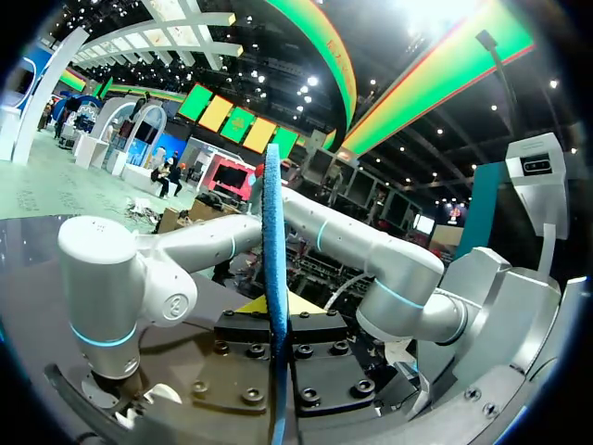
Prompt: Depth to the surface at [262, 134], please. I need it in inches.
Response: I'd say 264.9 inches.

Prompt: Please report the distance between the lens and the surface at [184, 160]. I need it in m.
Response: I'd estimate 6.022 meters.

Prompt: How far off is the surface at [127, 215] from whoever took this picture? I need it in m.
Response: 2.519 meters, roughly.

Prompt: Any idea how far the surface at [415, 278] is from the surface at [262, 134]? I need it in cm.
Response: Around 735.6 centimeters, point to point.

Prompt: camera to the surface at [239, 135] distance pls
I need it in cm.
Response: Roughly 661.1 centimeters.

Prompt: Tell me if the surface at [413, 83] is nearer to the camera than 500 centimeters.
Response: Yes

